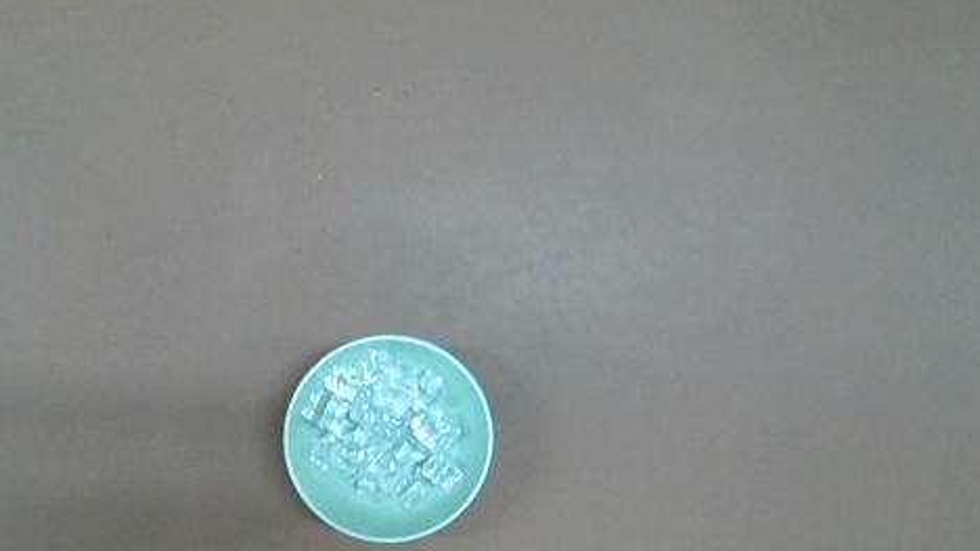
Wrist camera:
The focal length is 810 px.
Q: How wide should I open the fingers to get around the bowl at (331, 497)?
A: 138 millimeters, roughly.
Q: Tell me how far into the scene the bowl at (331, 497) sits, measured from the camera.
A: Maybe 550 millimeters.
